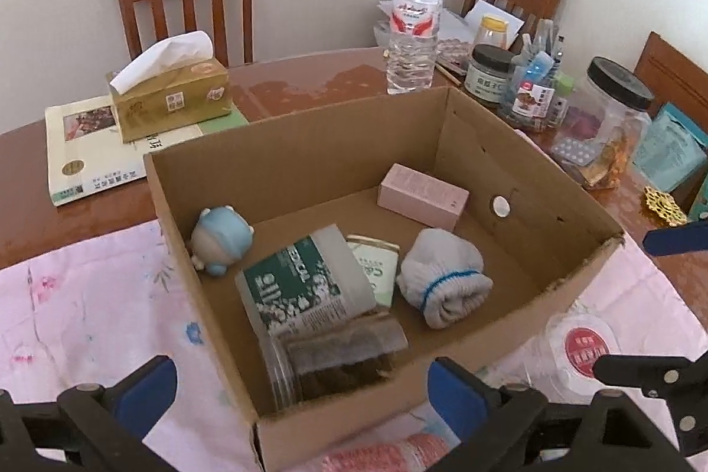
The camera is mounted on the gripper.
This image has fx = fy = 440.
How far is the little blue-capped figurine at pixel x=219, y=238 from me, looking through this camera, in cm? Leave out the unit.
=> 33.0
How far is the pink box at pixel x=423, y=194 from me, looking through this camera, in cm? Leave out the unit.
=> 38.8
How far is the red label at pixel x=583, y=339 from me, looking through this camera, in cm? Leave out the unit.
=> 27.9
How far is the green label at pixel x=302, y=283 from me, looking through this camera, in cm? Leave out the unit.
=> 29.0
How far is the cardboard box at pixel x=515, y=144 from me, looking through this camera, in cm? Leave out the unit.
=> 33.4
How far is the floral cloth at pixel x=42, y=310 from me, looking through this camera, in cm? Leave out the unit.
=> 31.8
